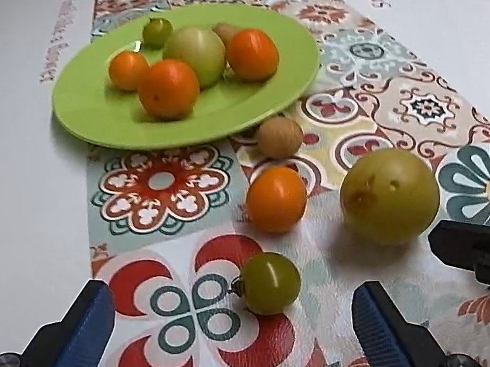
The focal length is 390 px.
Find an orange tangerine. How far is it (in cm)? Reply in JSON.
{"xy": [275, 199], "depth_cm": 18.9}
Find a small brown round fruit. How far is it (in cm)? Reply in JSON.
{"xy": [280, 137], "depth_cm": 22.6}
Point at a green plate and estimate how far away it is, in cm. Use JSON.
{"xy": [288, 58], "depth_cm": 29.6}
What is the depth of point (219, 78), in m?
0.288
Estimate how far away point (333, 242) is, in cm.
19.7
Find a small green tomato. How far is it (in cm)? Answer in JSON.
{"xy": [270, 282], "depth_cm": 16.2}
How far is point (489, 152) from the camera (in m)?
0.228
